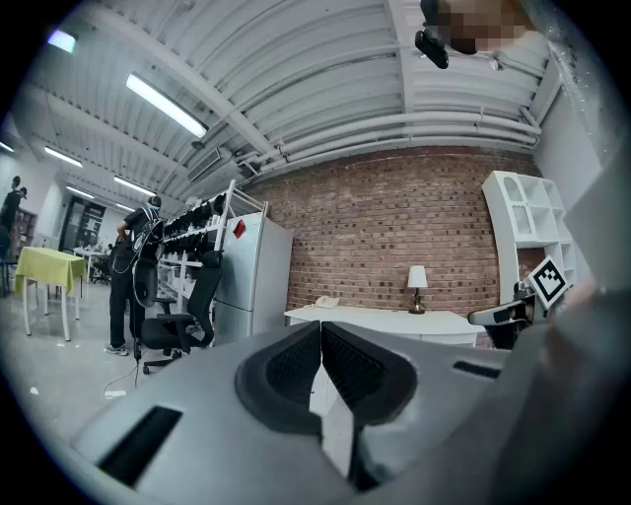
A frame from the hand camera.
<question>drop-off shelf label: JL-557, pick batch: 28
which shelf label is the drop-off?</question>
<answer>The drop-off shelf label is JL-557.</answer>
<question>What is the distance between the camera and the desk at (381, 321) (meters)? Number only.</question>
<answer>0.86</answer>
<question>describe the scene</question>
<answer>A fisheye view of an indoor workspace with a white beamed ceiling and a brick wall at the back. A white desk with a lamp sits against the wall, with a fridge and a black office chair to its left and a white shelf unit to the right. A person in dark clothes stands near the chair, and dark gripper jaws are in the foreground.</answer>
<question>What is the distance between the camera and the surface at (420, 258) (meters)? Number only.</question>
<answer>1.18</answer>
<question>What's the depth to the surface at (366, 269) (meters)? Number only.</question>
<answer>1.36</answer>
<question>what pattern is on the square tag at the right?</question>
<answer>black and white blocky marker pattern</answer>
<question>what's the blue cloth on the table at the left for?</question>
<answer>The cloth is yellow-green, not blue; its purpose isn't shown.</answer>
